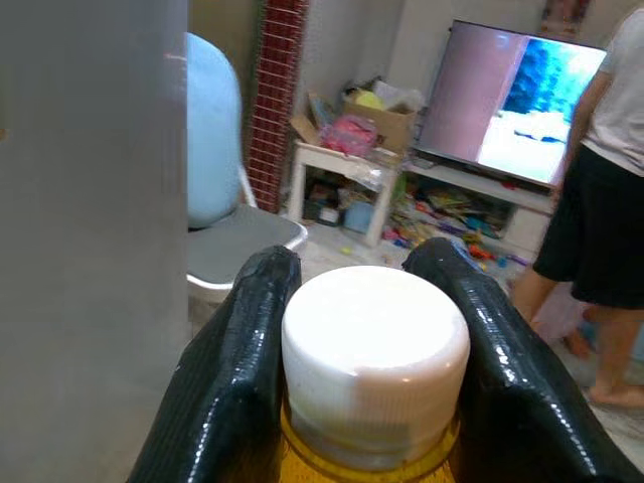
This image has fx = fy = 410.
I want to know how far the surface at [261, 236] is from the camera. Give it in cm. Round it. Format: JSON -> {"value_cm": 101}
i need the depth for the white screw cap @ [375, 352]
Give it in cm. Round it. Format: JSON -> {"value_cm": 6}
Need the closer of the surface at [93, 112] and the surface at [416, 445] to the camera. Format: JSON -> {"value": "surface at [416, 445]"}
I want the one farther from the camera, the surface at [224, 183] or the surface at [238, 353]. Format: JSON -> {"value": "surface at [224, 183]"}
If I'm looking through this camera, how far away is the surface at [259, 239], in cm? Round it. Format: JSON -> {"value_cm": 100}
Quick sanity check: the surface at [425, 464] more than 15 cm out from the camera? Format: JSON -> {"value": false}
